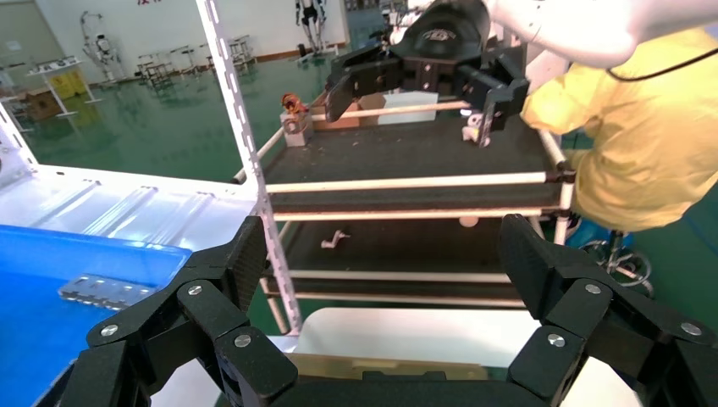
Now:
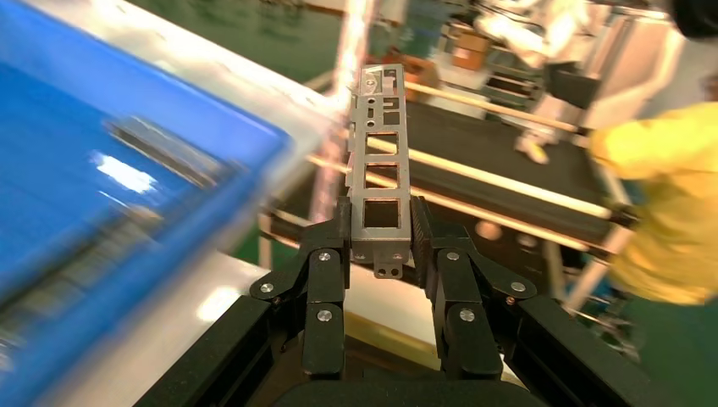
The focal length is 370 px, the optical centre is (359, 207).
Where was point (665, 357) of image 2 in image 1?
[684, 274]
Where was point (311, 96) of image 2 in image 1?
[229, 188]
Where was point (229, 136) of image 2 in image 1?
[152, 267]
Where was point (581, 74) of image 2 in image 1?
[505, 45]
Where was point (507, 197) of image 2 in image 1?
[457, 191]
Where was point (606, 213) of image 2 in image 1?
[547, 176]
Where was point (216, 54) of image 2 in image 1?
[145, 182]
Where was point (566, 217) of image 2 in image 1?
[515, 191]
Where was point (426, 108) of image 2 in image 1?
[372, 130]
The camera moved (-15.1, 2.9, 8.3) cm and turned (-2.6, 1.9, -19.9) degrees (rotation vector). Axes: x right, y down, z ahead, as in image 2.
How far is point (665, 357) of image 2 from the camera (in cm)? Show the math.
Same point in image 1: (684, 274)
Lens distortion: small
Corrected for the turn = (684, 274) rotated by (2.6, -1.9, 19.9) degrees = (622, 356)
Parallax in x = 622 - 665 = -43 px
Pixels from centre = 622 - 359 = 263 px
Depth = (focal length * move right - pixels from centre * move ahead) / parallax = (370 * (-15.1) - 263 * 8.3) / (-43) = (-5587 - 2182.9) / (-43) = -7769.9 / (-43) = 180.7 cm
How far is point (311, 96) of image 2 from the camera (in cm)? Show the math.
Same point in image 1: (229, 188)
Lens distortion: small
Corrected for the turn = (229, 188) rotated by (2.6, -1.9, 19.9) degrees = (232, 125)
Parallax in x = 232 - 311 = -79 px
Pixels from centre = 232 - 359 = -127 px
Depth = (focal length * move right - pixels from centre * move ahead) / parallax = (370 * (-15.1) - (-127) * 8.3) / (-79) = (-5587 - (-1054.1)) / (-79) = -4532.9 / (-79) = 57.4 cm
